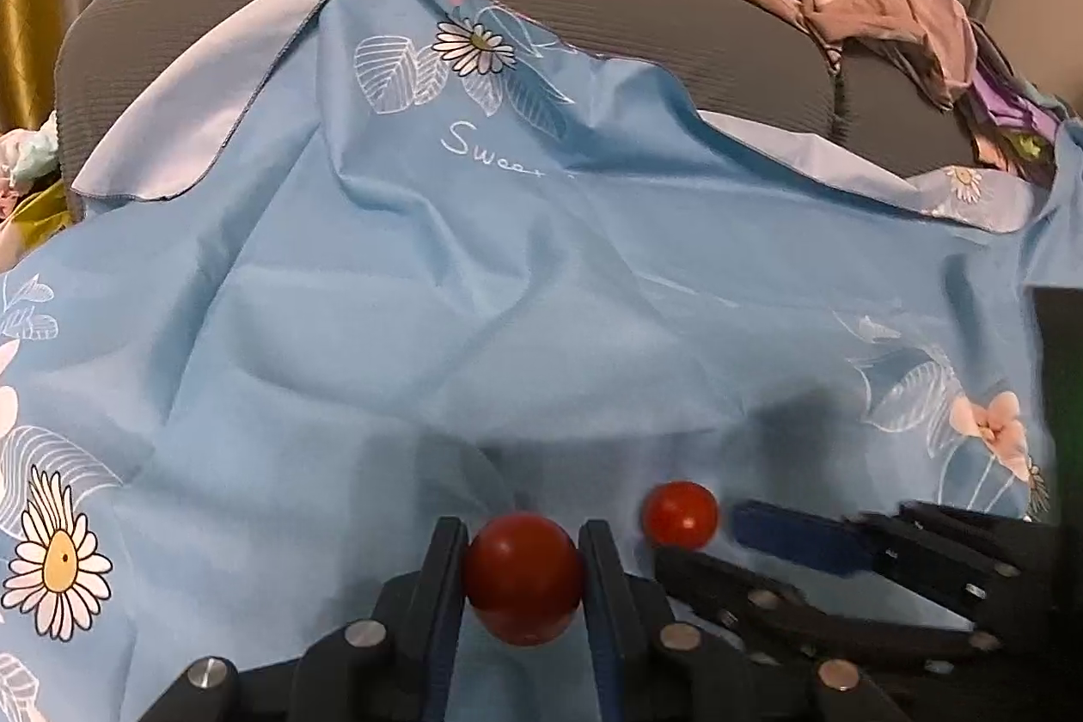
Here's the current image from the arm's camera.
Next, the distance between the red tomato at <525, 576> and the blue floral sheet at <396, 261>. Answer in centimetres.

21.1 centimetres.

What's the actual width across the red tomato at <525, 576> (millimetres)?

25 millimetres.

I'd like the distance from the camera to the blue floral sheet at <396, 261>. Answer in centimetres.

26.8 centimetres.

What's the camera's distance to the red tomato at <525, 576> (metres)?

0.102 metres.

